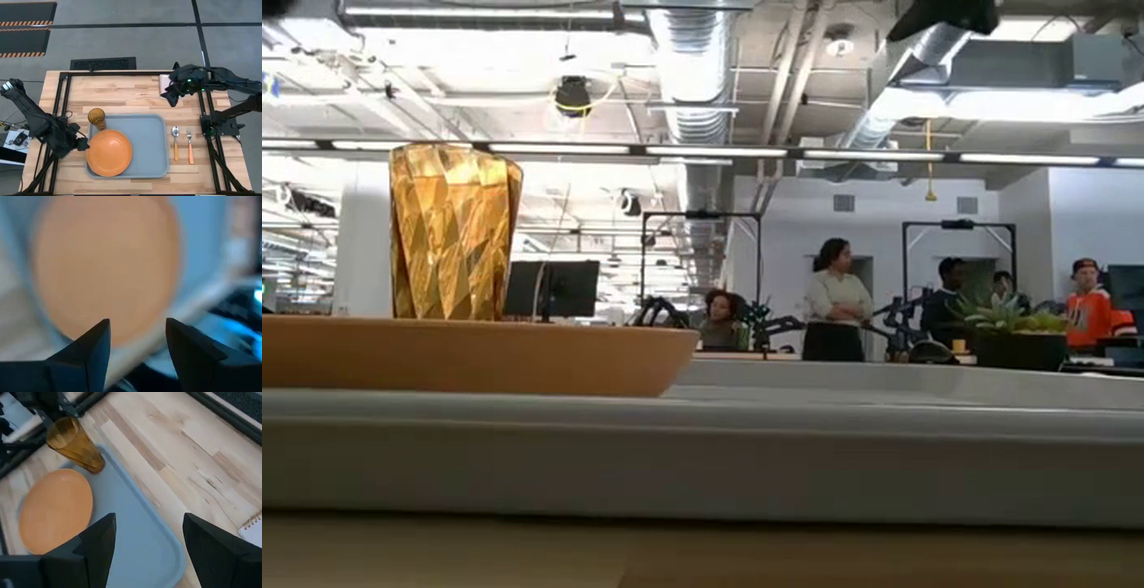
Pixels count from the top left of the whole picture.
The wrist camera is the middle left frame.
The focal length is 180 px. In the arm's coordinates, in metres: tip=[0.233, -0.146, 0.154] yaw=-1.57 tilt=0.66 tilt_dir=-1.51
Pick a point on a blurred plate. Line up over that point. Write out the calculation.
Blurred plate: at (104, 272)
Spot straight below the gripper: (54, 281)
Offset right in the image ≈ 0.074 m
Offset up in the image ≈ 0.004 m
Image right, in the arm's axes = (cos(yaw), sin(yaw)) = (cos(-1.57), sin(-1.57)) = (0.001, -1.000)
Image up, in the arm's axes = (-sin(yaw), cos(yaw)) = (1.000, 0.001)
Move = offset right * image right + offset up * image up = 0.074 * (0.001, -1.000) + 0.004 * (1.000, 0.001) = (0.004, -0.074) m
New position = tip + move = (0.233, -0.146) + (0.004, -0.074) = (0.237, -0.220) m
Length of the move = sqrt(0.004^2 + (-0.074)^2) = 0.074 m
Lined up to begin with (within 0.02 m)? 0.074 >= 0.02, so no
